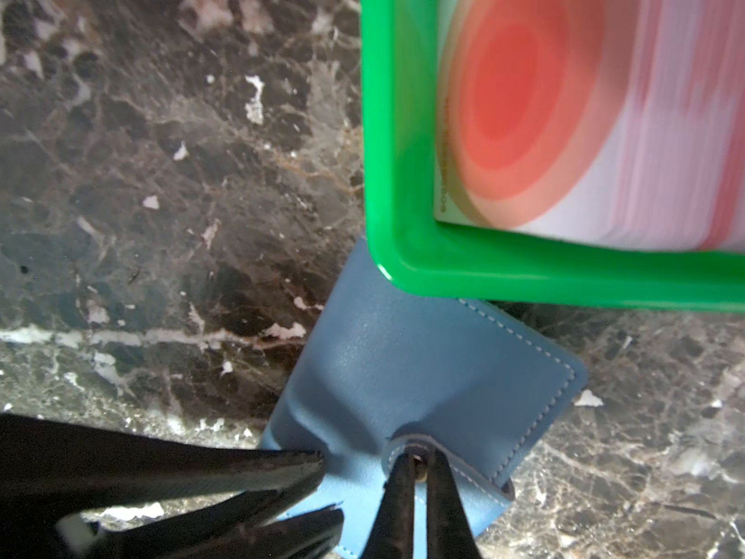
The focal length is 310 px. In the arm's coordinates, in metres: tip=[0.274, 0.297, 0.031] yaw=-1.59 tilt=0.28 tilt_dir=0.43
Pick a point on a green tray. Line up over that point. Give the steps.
Green tray: at (409, 271)
Where the gripper would land: (426, 422)
Gap right in the picture ≈ 0.000 m
Gap up in the picture ≈ 0.059 m
Picture right, in the arm's axes = (cos(yaw), sin(yaw)) = (cos(-1.59), sin(-1.59)) = (-0.019, -1.000)
Picture up, in the arm's axes = (-sin(yaw), cos(yaw)) = (1.000, -0.019)
Move = gap right × picture right + gap up × picture up = 0.000 × (-0.019, -1.000) + 0.059 × (1.000, -0.019) = (0.059, -0.001) m
Goal = tip + move = (0.274, 0.297) + (0.059, -0.001) = (0.333, 0.296) m
Length of the move = √(0.059² + (-0.001)²) = 0.059 m
Lined up before moving (within 0.02 m)? 0.059 ≥ 0.02, so no
